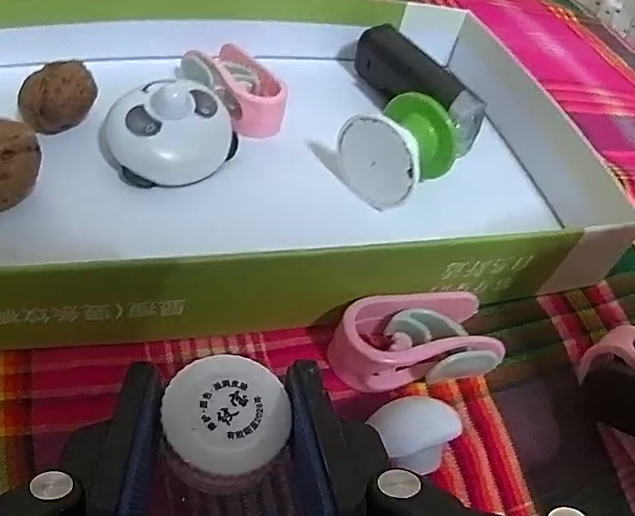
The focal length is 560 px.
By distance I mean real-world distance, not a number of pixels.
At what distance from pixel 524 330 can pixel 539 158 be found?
8.5 cm

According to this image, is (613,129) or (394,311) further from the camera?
(613,129)

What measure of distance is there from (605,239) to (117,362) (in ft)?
0.52

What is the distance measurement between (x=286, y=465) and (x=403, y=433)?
31 mm

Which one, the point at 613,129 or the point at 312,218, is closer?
the point at 312,218

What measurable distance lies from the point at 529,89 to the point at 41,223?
20.2 cm

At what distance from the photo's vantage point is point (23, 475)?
0.11 metres

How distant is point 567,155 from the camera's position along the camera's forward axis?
21.1cm

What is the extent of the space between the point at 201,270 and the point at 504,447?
0.10 meters

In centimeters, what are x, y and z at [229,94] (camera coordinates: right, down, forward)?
(-3.2, -6.1, 20.2)

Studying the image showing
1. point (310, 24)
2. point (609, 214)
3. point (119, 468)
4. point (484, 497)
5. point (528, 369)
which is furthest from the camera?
point (310, 24)

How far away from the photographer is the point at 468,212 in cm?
21.0

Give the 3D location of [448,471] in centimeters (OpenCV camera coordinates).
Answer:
(3.7, 5.7, 14.2)

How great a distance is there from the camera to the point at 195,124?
0.18 metres

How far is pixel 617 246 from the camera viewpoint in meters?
0.18

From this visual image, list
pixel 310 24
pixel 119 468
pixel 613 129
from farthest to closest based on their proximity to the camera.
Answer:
1. pixel 613 129
2. pixel 310 24
3. pixel 119 468

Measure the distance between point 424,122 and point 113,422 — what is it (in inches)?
5.90

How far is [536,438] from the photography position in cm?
15.5

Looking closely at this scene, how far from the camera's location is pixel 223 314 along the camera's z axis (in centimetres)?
14.2

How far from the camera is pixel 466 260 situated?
154 mm

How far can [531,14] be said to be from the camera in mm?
391

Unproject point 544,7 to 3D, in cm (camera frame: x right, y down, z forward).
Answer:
(19.8, -20.3, 41.3)

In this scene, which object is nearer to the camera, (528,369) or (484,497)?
(484,497)
